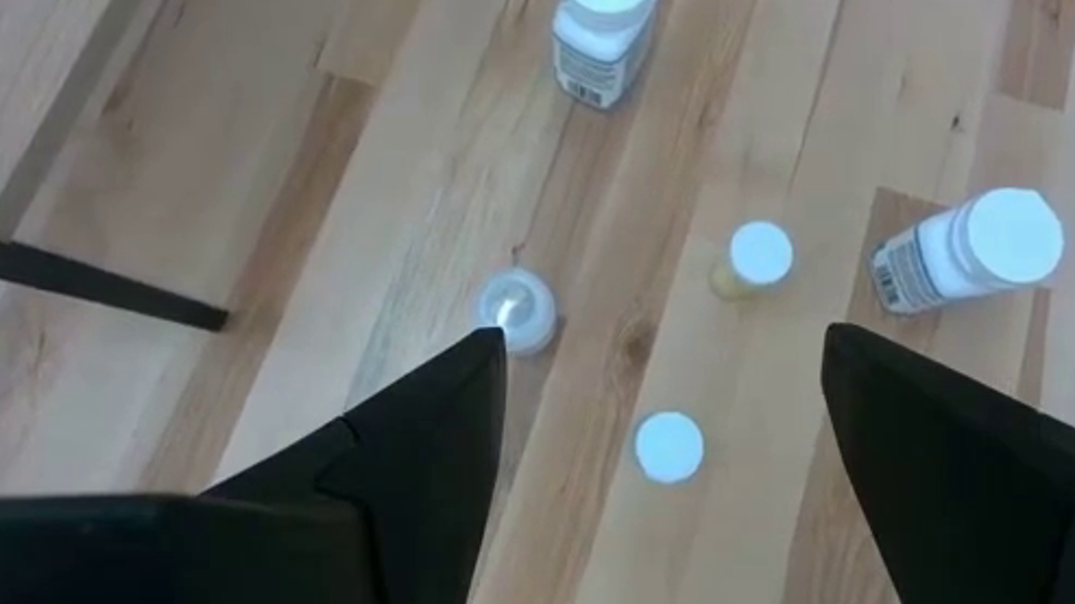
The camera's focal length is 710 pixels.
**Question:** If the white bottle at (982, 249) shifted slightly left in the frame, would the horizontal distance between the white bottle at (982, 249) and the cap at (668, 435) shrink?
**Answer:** Yes.

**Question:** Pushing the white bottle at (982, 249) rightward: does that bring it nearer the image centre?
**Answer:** No.

